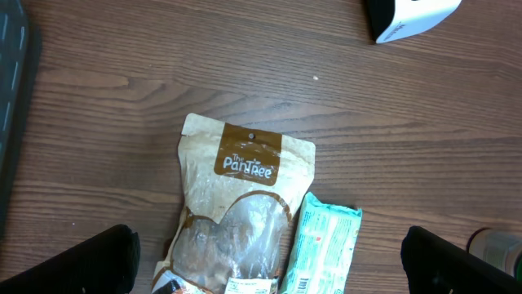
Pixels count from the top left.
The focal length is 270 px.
Q: Suppose a straight sweep across the picture passes the teal packet located at (325, 245) and then the brown Pan Tree pouch. Does it end on the left or right side?
(1) right
(2) left
A: (2) left
Q: Which of the two gets the larger horizontal pixel coordinate, the brown Pan Tree pouch or the teal packet located at (325, 245)?
(1) the brown Pan Tree pouch
(2) the teal packet
A: (2) the teal packet
